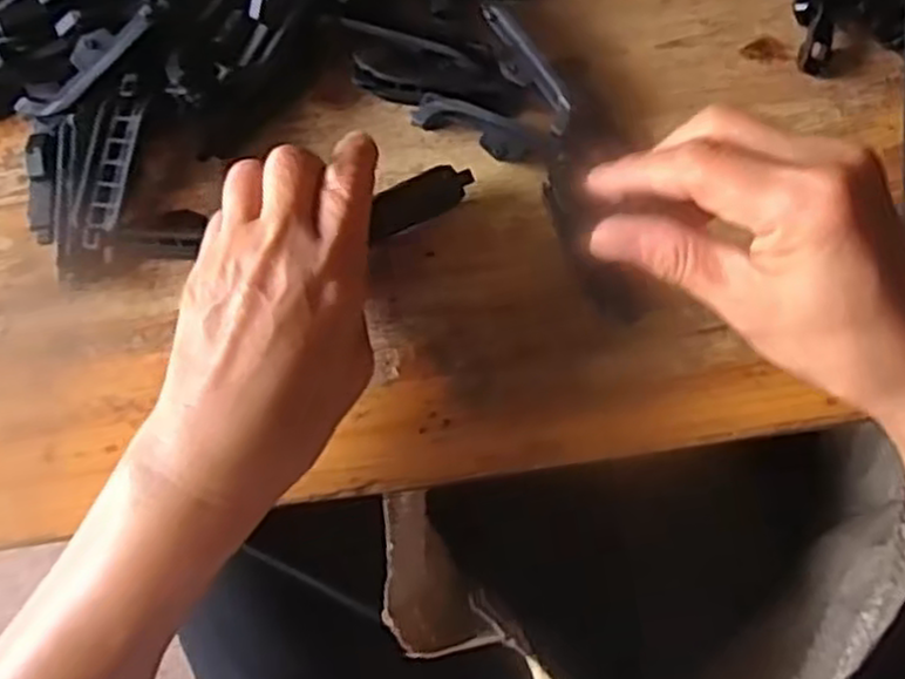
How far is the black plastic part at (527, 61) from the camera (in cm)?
36.6
